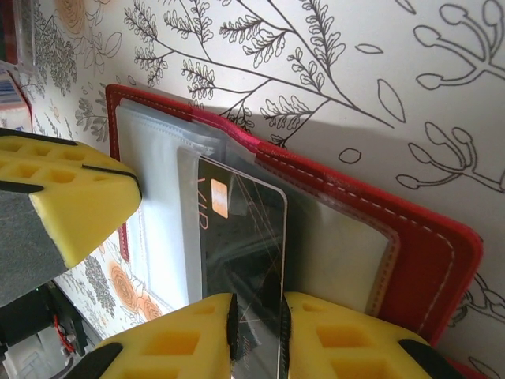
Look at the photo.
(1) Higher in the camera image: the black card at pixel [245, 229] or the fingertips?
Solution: The black card at pixel [245, 229].
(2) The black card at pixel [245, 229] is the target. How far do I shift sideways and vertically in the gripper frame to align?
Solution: Left by 4 millimetres / up by 21 millimetres.
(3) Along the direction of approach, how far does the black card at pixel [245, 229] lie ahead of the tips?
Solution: 10 millimetres.
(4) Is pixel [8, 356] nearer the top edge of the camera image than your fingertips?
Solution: No.
